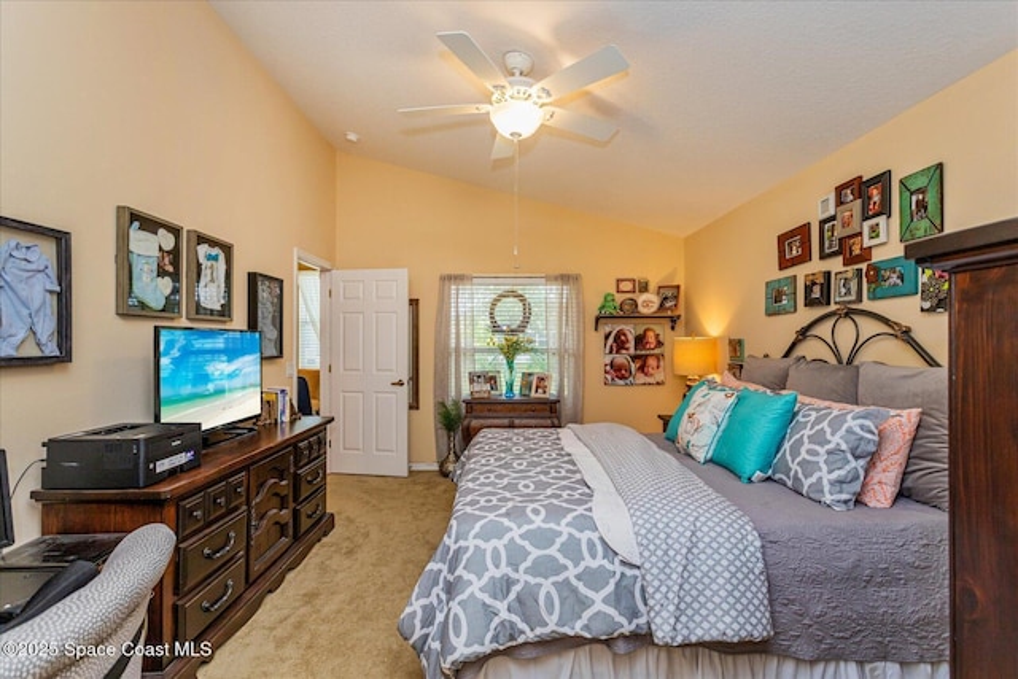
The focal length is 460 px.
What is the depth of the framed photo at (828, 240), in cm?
273.2
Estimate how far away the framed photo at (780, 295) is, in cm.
320.1
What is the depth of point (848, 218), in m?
2.56
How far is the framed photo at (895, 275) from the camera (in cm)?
229.9
